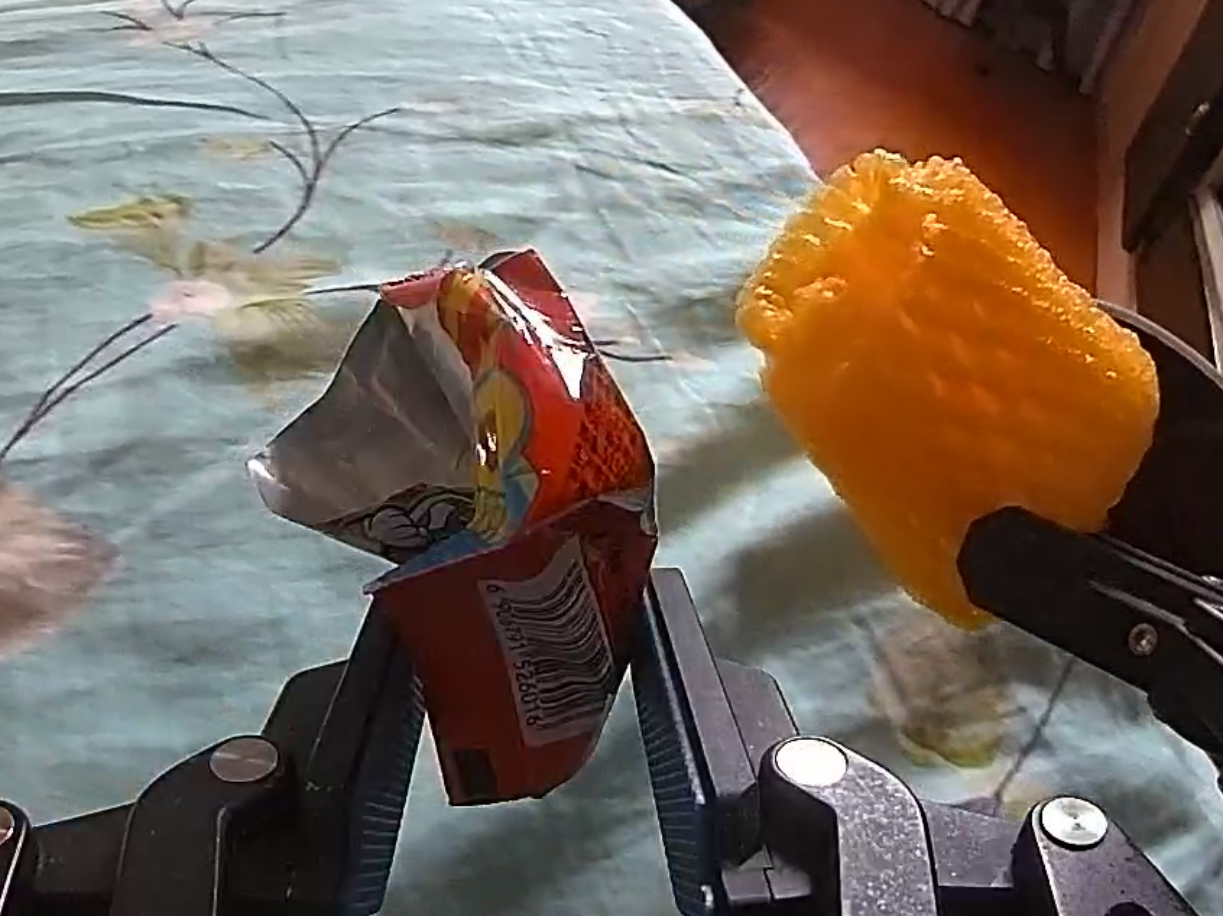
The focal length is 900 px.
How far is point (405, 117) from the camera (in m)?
0.28
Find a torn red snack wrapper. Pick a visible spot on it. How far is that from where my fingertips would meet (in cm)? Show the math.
Where the fingertips would meet: at (519, 603), depth ~ 13.1 cm
Torn red snack wrapper: at (473, 447), depth ~ 10.3 cm
Ahead = object depth - fingertip depth = 10.3 - 13.1 = -2.8 cm
Right of the fingertips ~ -0.5 cm
Down from the fingertips ~ -2.6 cm
Straight-line distance = sqrt(ahead**2 + right**2 + down**2) = sqrt((-2.8)**2 + (-0.5)**2 + (-2.6)**2) = 3.9 cm
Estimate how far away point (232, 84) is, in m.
0.28
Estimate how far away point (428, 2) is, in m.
0.34
